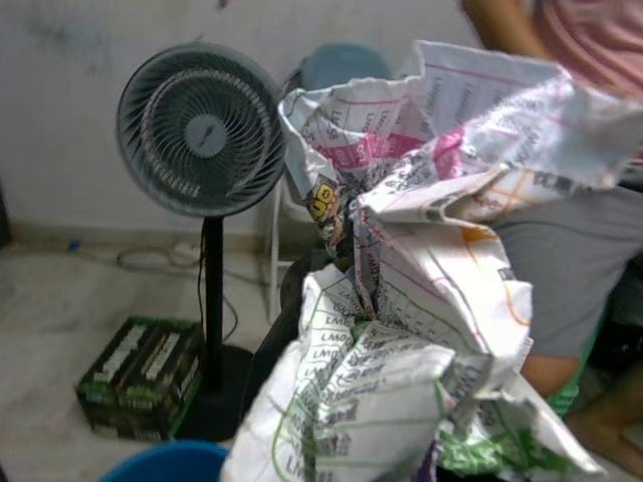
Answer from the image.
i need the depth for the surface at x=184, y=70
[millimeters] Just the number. 590
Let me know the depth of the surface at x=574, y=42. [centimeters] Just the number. 67.9
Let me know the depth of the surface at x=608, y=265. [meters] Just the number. 0.626
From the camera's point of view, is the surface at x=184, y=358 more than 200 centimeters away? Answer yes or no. no
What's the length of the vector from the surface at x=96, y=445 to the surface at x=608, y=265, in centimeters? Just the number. 103.6
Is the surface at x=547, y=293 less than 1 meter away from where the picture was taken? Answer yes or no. yes
